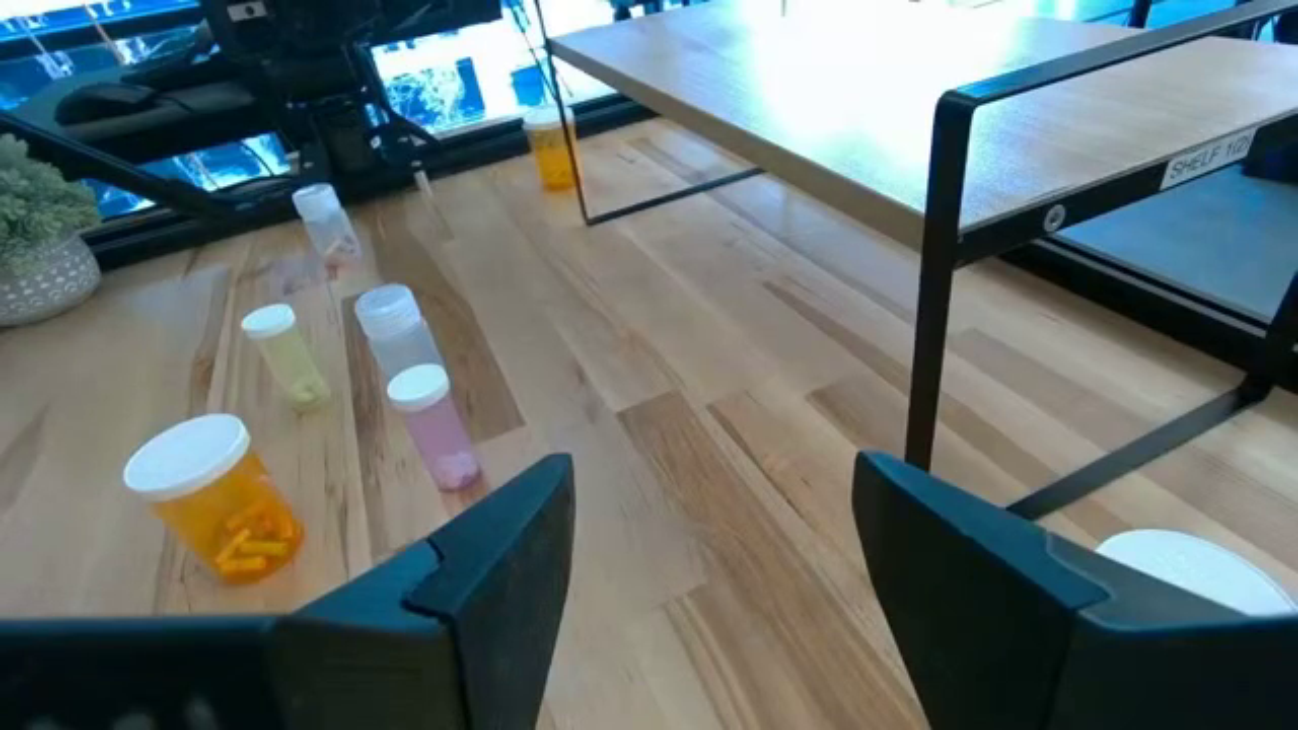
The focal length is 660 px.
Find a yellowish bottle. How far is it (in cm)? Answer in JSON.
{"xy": [272, 331], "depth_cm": 36.1}
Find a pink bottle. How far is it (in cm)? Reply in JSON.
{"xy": [420, 384], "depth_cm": 29.4}
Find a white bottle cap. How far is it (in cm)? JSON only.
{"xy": [183, 459], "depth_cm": 26.4}
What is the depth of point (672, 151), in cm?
67.4
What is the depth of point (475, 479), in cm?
32.8
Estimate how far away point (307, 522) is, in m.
0.319
